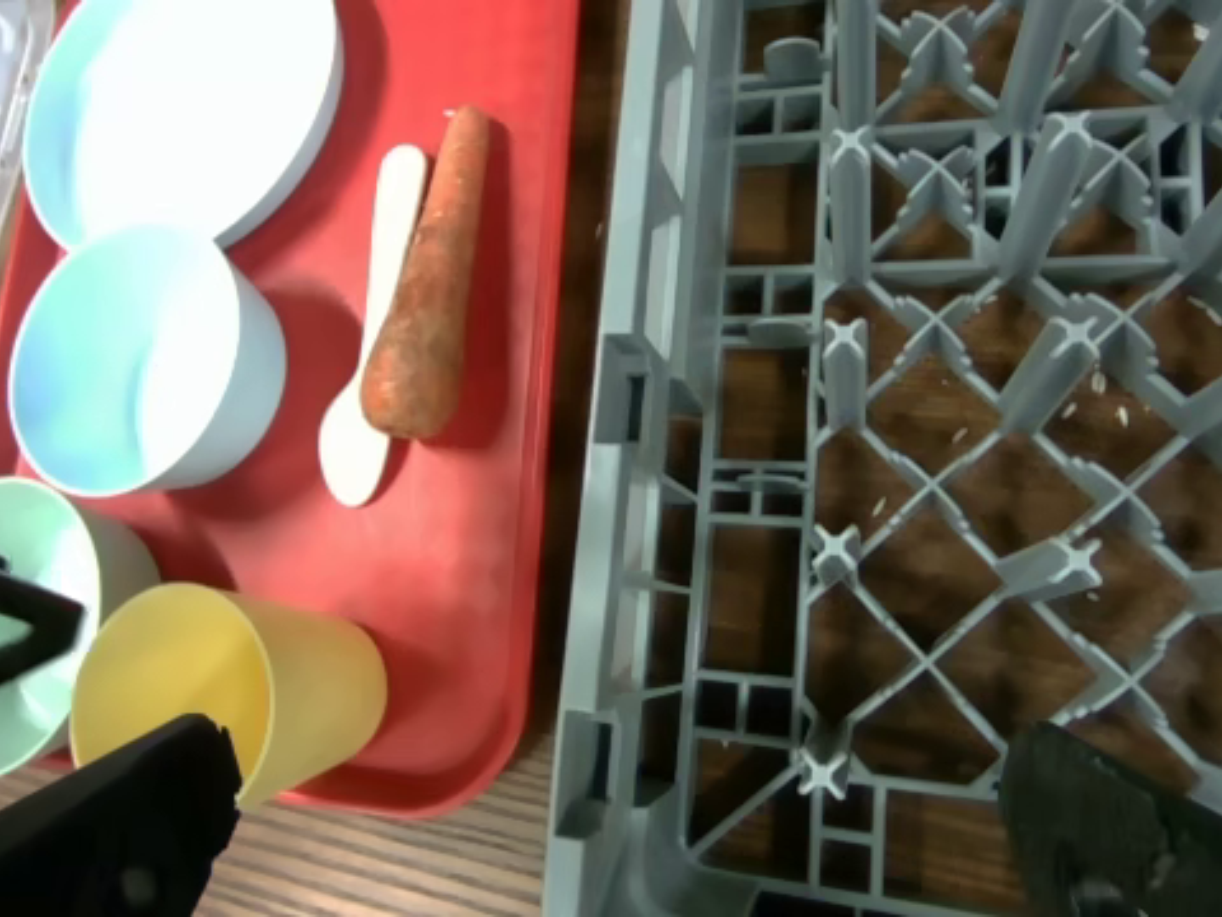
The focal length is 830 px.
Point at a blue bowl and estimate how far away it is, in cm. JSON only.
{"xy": [141, 357], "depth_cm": 38.3}
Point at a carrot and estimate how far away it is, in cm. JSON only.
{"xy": [431, 281], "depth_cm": 31.7}
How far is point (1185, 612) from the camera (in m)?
0.247
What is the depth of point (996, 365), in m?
0.279
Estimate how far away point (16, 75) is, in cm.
45.5
